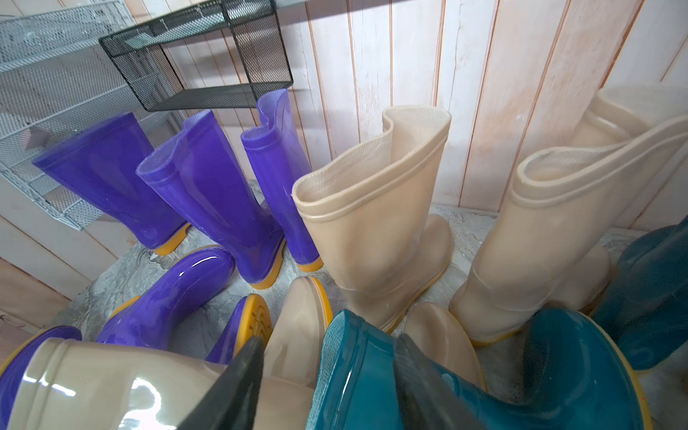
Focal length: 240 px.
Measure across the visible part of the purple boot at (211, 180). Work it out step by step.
Physical size: about 25.4 cm
Opposite edges: (170, 139), (281, 250)
Apparent size = sqrt((281 - 170)^2 + (250 - 139)^2) = 157 px
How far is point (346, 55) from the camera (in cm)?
44.1
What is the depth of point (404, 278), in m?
0.318
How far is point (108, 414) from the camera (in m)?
0.194
